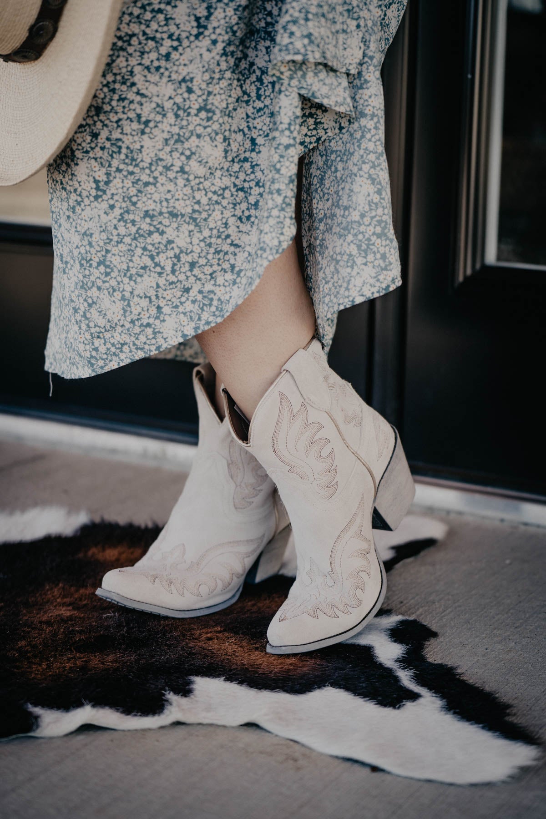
How far apart, point to point, are the point at (299, 315) and the boot heel at (394, 491)?
A. 23.3 inches
B. 6.4 inches
C. 12.2 inches
B. 6.4 inches
Say the depth of the boot heel at (394, 491).
A. 6.4 inches
B. 11.1 inches
C. 33.0 inches
D. 19.1 inches
C. 33.0 inches
Camera distance of the point at (119, 68)?
A. 110.7 inches
B. 27.6 inches
C. 55.2 inches
B. 27.6 inches
Estimate, in the real 3D scene, the distance from the white cowboy boot at (327, 496) to the point at (209, 56).
A. 12.4 inches
B. 8.0 inches
A. 12.4 inches
Tell me how far into the scene the white cowboy boot at (327, 496) sits, measured from the camera.
A. 30.4 inches
B. 61.2 inches
A. 30.4 inches
Tell me how far it is between the point at (119, 68) and the point at (242, 696).
A. 29.1 inches
B. 17.2 inches
B. 17.2 inches
